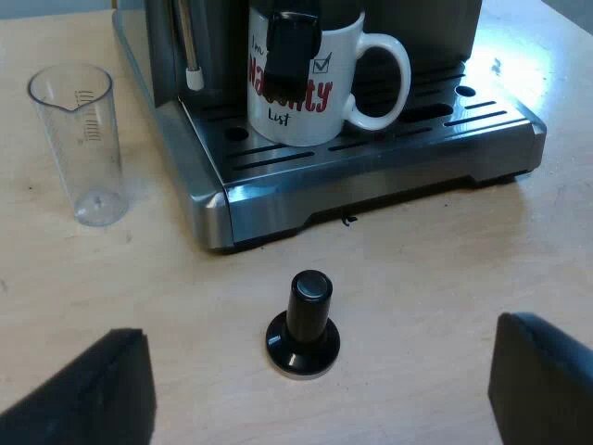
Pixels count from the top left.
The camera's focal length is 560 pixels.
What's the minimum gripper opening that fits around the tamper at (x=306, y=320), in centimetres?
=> 4.3 centimetres
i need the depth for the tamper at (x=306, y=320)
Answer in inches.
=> 13.2 inches
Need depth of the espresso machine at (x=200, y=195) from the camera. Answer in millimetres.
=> 394 millimetres
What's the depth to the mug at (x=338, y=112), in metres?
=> 0.427 metres
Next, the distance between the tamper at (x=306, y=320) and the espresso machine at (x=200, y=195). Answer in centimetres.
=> 12.3 centimetres
